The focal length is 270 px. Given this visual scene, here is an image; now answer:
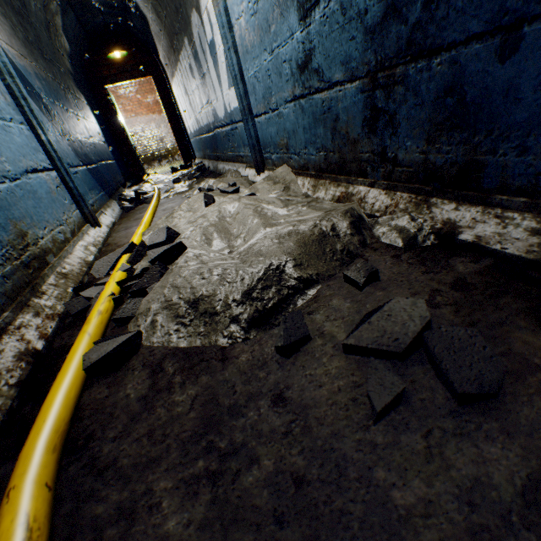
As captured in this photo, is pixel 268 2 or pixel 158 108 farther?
pixel 158 108

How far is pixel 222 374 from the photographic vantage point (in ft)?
2.41

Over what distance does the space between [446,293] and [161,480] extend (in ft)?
2.80

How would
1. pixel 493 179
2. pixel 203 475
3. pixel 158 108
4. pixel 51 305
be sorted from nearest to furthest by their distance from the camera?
1. pixel 203 475
2. pixel 493 179
3. pixel 51 305
4. pixel 158 108

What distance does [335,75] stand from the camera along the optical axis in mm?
1352

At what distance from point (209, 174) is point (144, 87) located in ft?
27.7

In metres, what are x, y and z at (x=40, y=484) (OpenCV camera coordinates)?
(-0.46, 0.43, 0.54)

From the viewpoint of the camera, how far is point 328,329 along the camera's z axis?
31.0 inches

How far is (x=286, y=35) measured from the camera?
159 centimetres

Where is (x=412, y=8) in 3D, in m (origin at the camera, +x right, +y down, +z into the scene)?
(0.48, -0.88, 0.90)

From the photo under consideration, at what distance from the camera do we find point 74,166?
8.71 feet

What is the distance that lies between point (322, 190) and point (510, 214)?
107cm

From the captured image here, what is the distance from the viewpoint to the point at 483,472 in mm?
430

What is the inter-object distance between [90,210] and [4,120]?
822mm

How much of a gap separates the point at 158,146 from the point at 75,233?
10.9 m

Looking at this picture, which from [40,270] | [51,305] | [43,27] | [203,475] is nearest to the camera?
[203,475]

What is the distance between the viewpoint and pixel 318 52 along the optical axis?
140cm

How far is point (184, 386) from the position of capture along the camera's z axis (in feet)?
2.40

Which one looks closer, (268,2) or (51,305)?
(51,305)

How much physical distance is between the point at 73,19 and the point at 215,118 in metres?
3.67

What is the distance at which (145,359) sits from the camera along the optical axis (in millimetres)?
866

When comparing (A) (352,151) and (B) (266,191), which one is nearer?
(A) (352,151)

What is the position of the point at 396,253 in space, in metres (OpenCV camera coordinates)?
(0.49, -0.07, 1.05)
